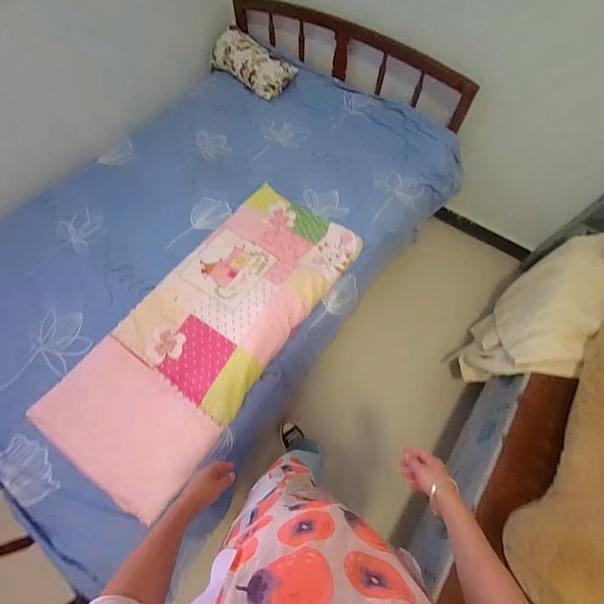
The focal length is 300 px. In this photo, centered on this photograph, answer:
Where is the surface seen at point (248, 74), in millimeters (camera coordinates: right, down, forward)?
(-258, -1107, 1464)

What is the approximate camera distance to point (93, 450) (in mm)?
801

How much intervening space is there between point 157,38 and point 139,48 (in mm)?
95

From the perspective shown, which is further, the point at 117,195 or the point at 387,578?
the point at 117,195

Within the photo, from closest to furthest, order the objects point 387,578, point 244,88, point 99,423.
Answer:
point 387,578
point 99,423
point 244,88

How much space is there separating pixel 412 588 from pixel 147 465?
2.387 ft

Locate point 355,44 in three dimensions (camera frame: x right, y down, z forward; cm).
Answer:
(23.2, -112.4, 131.6)

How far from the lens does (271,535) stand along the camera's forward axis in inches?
12.48

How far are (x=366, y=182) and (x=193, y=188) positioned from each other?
71.6 centimetres

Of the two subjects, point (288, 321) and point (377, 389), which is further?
point (377, 389)

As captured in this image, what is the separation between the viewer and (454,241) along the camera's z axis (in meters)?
1.655

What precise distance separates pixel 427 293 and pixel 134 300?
1.449 meters

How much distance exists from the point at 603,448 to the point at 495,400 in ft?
0.915

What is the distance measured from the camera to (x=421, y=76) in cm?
121.7

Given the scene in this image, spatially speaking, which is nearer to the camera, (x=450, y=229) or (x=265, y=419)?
(x=265, y=419)

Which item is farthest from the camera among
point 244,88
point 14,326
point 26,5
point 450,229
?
point 450,229

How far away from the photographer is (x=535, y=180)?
1.442 meters

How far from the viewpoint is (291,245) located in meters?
1.065

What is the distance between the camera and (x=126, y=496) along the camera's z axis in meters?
0.748

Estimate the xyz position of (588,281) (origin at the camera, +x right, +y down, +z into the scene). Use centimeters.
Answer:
(97.5, -7.0, 102.5)

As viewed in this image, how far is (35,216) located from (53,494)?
3.305ft

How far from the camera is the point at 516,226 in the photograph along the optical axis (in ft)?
5.065

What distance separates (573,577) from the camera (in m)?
0.557
